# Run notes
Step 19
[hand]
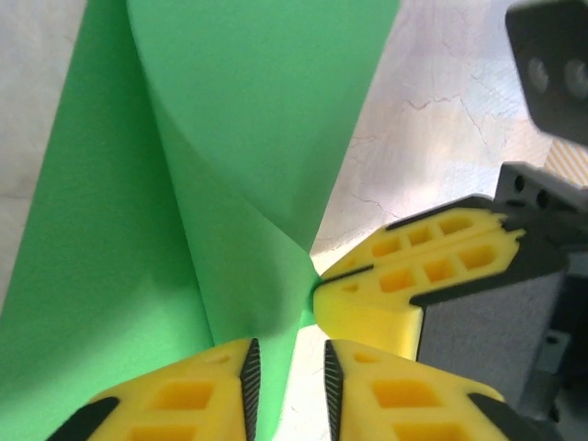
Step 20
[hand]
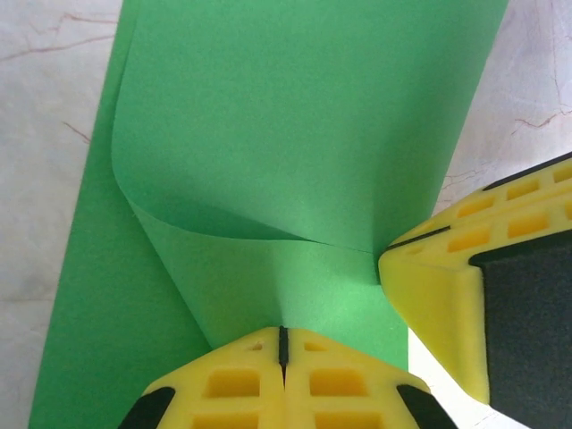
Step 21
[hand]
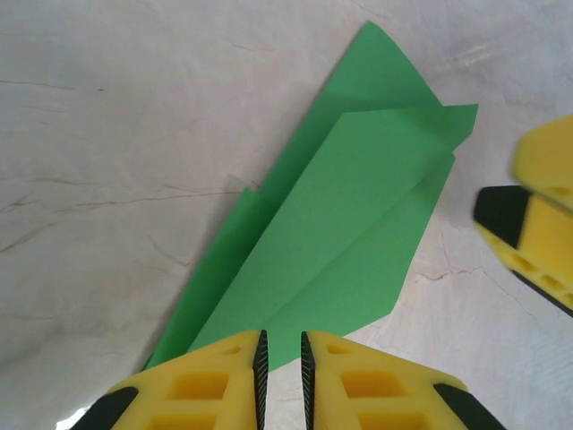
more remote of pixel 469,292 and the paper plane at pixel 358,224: Pixel 469,292.
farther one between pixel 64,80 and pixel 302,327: Pixel 302,327.
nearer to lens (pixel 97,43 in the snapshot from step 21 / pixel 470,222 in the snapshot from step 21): Pixel 97,43 in the snapshot from step 21.
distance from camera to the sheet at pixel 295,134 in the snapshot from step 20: 8.3 cm.
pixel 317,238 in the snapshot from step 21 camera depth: 13.6 cm.
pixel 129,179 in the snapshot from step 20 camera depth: 6.7 cm.
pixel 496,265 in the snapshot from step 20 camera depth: 6.5 cm.
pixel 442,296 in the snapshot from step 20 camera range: 7.6 cm.
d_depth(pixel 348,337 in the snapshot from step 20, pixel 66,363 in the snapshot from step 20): 3.9 cm.
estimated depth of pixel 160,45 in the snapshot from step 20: 6.4 cm.
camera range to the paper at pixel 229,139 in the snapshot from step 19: 10.3 cm.
